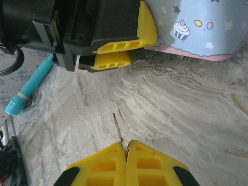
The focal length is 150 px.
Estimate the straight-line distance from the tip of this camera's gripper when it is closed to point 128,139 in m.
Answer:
0.089

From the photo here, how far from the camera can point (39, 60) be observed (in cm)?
60.4

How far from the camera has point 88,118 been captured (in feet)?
0.818

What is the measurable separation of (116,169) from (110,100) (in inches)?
6.93

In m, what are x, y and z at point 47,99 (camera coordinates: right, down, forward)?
(-0.209, 0.019, 0.404)

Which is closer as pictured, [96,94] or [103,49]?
[103,49]

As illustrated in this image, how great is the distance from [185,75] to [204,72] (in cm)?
2.0

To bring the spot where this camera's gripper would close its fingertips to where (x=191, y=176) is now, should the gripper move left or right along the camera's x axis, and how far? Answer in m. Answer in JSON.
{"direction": "right", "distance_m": 0.025}

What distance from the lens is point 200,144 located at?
13.1cm

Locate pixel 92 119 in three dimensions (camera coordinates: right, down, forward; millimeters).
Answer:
(-51, 42, 242)

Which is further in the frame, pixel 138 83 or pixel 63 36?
pixel 138 83

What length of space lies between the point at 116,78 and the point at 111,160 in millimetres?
191

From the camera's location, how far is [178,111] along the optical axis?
158mm

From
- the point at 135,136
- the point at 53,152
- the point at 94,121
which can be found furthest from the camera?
the point at 53,152

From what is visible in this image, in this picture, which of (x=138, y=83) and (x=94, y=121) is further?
(x=94, y=121)

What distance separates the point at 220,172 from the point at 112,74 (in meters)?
0.202

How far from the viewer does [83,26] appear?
0.099 meters

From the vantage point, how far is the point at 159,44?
14.2 centimetres

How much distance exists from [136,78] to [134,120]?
0.211 ft

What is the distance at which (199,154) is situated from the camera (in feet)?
0.419

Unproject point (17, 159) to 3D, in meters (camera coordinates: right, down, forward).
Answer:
(-0.235, 0.147, 0.329)

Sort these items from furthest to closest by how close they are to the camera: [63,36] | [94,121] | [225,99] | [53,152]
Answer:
[53,152] > [94,121] > [225,99] > [63,36]

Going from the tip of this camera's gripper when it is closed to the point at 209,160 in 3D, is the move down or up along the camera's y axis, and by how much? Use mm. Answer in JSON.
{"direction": "down", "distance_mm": 19}

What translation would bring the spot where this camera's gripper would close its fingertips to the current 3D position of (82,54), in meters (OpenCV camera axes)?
(-0.032, -0.063, 0.015)

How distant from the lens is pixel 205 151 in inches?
4.96

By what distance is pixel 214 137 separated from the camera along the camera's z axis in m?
0.127
